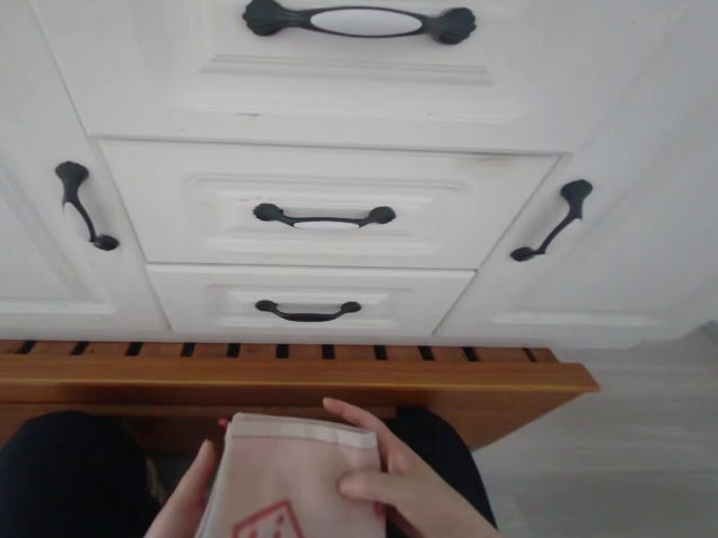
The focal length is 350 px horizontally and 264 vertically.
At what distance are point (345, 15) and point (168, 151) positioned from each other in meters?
0.18

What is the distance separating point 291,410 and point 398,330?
297 mm

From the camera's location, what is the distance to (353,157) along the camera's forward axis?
27.2 cm

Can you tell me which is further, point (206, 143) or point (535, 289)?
point (535, 289)

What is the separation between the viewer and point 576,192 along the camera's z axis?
1.145ft

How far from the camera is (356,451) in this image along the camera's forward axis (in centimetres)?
37.2

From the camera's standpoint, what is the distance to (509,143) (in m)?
0.29

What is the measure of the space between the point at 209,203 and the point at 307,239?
0.382 ft

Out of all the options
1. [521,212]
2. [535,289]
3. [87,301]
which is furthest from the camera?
[535,289]

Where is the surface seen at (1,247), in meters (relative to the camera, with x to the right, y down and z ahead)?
(-0.403, -0.025, 0.334)

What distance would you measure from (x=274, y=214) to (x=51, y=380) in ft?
2.04

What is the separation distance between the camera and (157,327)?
1.687 ft

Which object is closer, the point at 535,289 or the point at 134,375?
the point at 535,289

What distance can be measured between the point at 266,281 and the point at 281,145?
0.25 metres

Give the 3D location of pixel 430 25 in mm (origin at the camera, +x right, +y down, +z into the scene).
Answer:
(42, -179, 170)

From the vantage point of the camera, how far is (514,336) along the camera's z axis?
677 millimetres

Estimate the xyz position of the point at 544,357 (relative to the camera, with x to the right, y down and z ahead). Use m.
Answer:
(0.320, 0.196, 0.738)

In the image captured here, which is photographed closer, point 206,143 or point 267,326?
point 206,143

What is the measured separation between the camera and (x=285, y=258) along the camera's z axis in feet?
1.30

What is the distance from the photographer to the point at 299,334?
0.59m

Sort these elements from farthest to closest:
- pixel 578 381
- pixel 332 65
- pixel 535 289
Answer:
pixel 578 381 > pixel 535 289 > pixel 332 65

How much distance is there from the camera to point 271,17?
0.514ft

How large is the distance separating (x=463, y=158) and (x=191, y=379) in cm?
60.9
